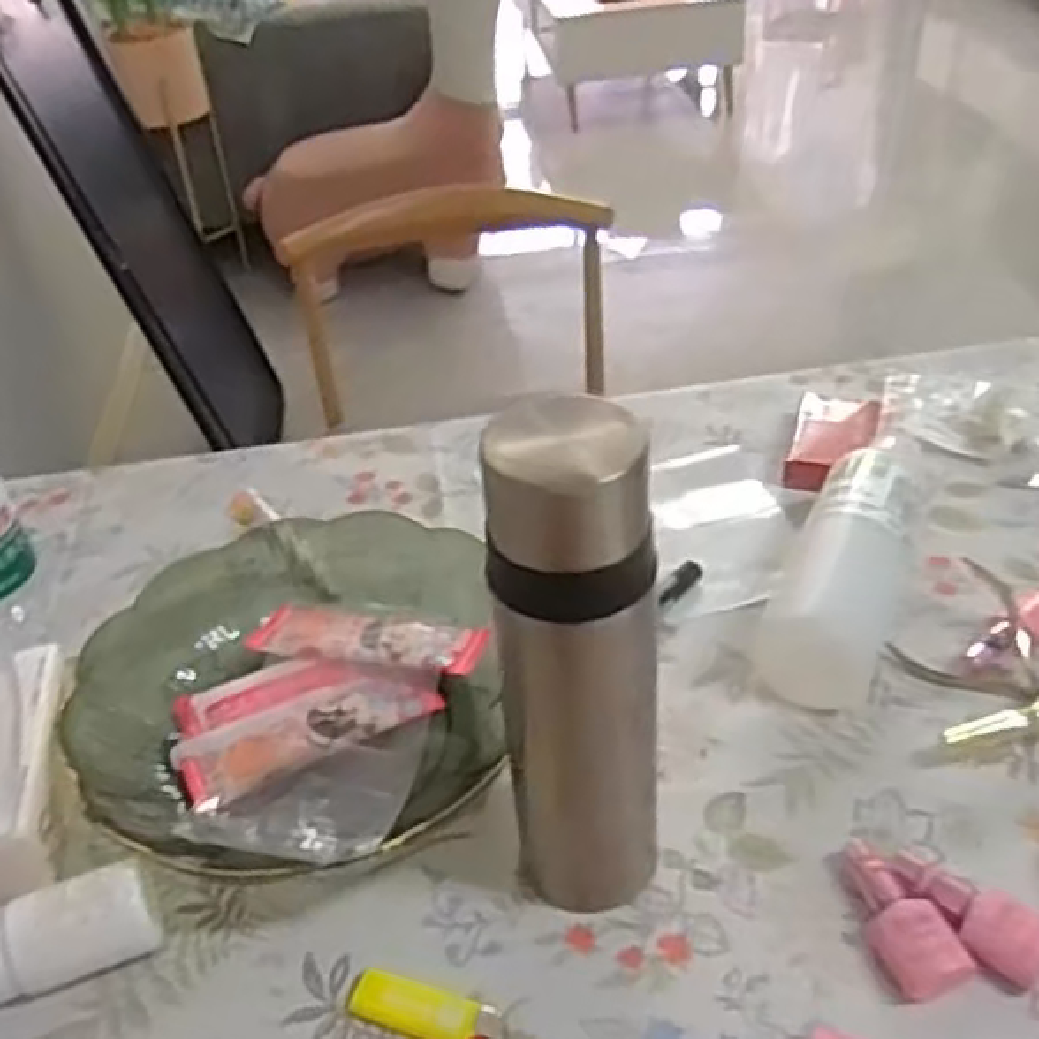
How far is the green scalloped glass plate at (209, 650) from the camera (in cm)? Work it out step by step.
Edges: (60, 719), (504, 722)
Real size ≈ 23.9 cm
Size in the image = √((504 - 60)² + (722 - 719)²) = 444 px
Focal length ≈ 1080 px
Distance from the camera = focal length · real size / size in the image = 1080 · 23.9 / 444 = 58.1 cm
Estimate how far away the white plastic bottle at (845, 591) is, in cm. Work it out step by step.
Edges: (890, 439), (792, 704)
Real size ≈ 16.5 cm
Size in the image = √((890 - 792)² + (704 - 439)²) = 283 px
Distance from the camera = focal length · real size / size in the image = 1080 · 16.5 / 283 = 63.0 cm
